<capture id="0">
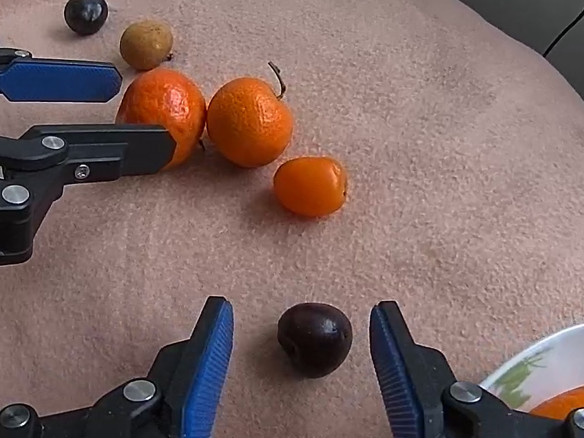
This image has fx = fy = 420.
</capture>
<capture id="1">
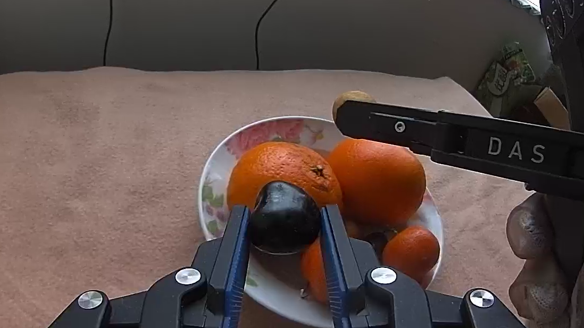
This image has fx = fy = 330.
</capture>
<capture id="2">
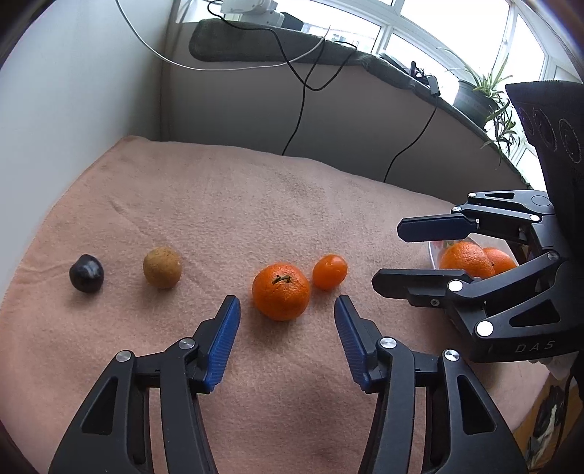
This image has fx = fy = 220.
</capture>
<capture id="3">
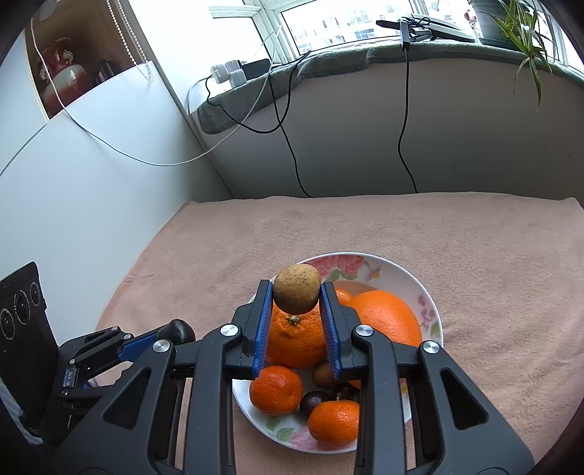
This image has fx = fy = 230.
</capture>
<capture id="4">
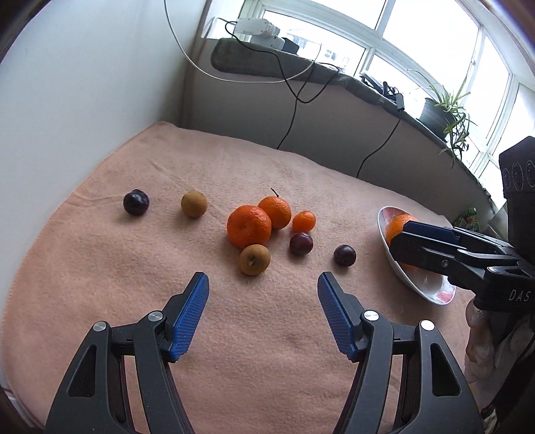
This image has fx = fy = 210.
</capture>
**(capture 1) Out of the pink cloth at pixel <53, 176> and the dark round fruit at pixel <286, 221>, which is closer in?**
dark round fruit

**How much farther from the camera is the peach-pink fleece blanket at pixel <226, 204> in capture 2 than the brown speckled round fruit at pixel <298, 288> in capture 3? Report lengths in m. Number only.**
0.090

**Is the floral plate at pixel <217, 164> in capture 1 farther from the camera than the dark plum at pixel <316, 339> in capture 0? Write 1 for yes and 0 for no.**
1

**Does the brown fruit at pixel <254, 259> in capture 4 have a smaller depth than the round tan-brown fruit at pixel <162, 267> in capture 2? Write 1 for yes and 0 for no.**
0

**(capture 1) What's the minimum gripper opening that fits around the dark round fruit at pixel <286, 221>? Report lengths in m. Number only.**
0.026

